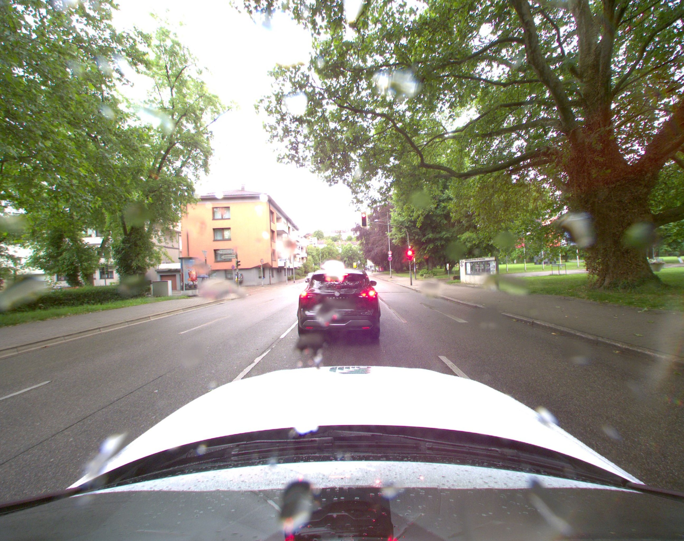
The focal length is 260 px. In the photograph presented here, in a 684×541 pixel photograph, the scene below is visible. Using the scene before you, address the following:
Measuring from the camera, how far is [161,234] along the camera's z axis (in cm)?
1575

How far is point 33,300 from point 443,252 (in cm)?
3454

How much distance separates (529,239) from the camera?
17279mm

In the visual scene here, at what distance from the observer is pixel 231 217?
3374cm

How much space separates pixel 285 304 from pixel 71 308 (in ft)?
32.1

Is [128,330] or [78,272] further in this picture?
[78,272]

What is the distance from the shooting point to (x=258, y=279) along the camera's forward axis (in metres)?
34.4

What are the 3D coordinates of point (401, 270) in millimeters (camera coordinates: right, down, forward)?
(13241, 296, 61892)

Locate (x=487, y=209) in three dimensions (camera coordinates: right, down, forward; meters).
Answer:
(7.94, -3.31, 14.47)

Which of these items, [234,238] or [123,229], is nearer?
[123,229]

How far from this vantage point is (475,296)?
12.2m

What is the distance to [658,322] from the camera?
553 cm

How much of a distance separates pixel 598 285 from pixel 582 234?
237cm

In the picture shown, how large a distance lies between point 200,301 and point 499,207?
19745 millimetres

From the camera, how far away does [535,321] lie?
6746mm

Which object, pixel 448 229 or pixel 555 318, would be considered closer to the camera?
pixel 555 318

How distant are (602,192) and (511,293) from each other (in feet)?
16.5

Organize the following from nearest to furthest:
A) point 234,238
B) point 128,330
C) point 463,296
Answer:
point 128,330
point 463,296
point 234,238

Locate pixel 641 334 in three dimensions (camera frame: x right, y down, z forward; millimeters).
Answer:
(5760, 1266, 5010)

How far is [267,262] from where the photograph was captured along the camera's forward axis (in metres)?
33.9

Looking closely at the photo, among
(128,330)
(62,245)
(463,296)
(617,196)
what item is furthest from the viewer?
(62,245)

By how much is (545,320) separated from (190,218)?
38.1 m

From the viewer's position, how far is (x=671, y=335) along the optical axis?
4.78 meters
